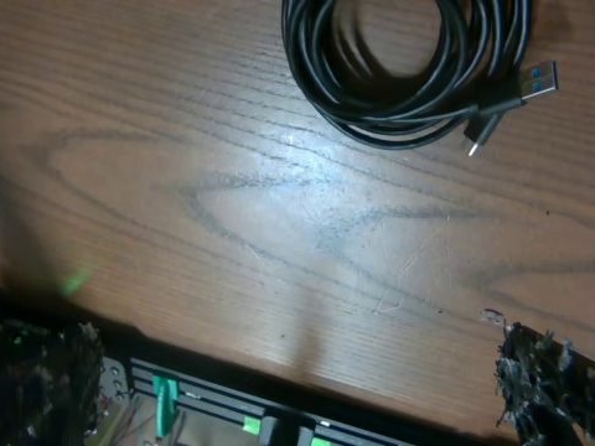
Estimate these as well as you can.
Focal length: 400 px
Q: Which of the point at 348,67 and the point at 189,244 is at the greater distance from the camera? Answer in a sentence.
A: Ranking the point at 348,67 and the point at 189,244 by depth, the farther comes out as the point at 189,244.
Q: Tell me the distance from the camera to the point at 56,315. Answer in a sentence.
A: The camera sees the point at 56,315 at a depth of 37.3 centimetres.
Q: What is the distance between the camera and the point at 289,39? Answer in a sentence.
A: From the lens, the point at 289,39 is about 18.5 centimetres away.
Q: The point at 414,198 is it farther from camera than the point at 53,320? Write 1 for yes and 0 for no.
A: 0
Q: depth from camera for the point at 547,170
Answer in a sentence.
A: From the lens, the point at 547,170 is about 20.5 centimetres away.
